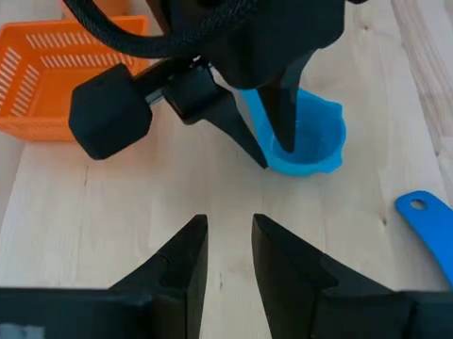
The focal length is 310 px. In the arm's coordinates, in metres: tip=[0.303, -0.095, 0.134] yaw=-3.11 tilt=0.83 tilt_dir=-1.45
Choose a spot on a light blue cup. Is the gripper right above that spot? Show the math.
Light blue cup: pixel (315, 158)
Going straight down, the gripper lands at: (232, 281)
Error right in the picture ~ 0.073 m
Error up in the picture ~ 0.092 m
Picture right, in the arm's axes = (cos(yaw), sin(yaw)) = (cos(-3.11), sin(-3.11)) = (-1.000, -0.032)
Picture up, in the arm's axes = (-sin(yaw), cos(yaw)) = (0.032, -1.000)
Move = error right * picture right + error up * picture up = 0.073 * (-1.000, -0.032) + 0.092 * (0.032, -1.000) = (-0.070, -0.094) m
Goal = tip + move = (0.303, -0.095) + (-0.070, -0.094) = (0.233, -0.189) m
Length of the move = sqrt((-0.070)**2 + (-0.094)**2) = 0.117 m
Lined up (within 0.02 m)? 0.117 >= 0.02, so no
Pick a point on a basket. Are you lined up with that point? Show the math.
Basket: pixel (47, 56)
Going straight down, the gripper lands at: (232, 281)
Error right in the picture ~ -0.184 m
Error up in the picture ~ 0.226 m
Picture right, in the arm's axes = (cos(yaw), sin(yaw)) = (cos(-3.11), sin(-3.11)) = (-1.000, -0.032)
Picture up, in the arm's axes = (-sin(yaw), cos(yaw)) = (0.032, -1.000)
Move = error right * picture right + error up * picture up = -0.184 * (-1.000, -0.032) + 0.226 * (0.032, -1.000) = (0.191, -0.220) m
Goal = tip + move = (0.303, -0.095) + (0.191, -0.220) = (0.494, -0.315) m
Length of the move = sqrt(0.191**2 + (-0.220)**2) = 0.291 m
Lined up (within 0.02 m)? 0.291 >= 0.02, so no
